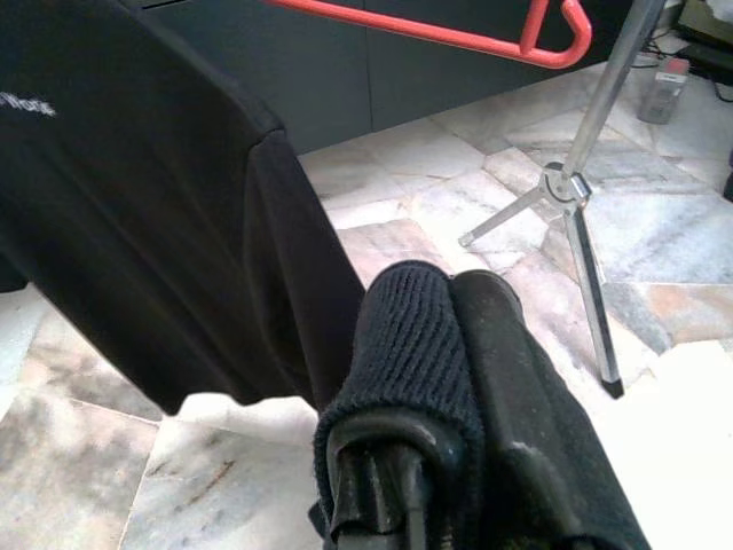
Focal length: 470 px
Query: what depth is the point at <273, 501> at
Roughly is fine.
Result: 28 inches
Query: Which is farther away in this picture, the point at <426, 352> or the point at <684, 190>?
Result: the point at <684, 190>
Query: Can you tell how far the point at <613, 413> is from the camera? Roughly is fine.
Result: 30 inches
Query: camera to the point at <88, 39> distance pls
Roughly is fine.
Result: 8 inches
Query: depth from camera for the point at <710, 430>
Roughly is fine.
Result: 29 inches
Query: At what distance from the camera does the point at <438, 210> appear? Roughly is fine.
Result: 44 inches
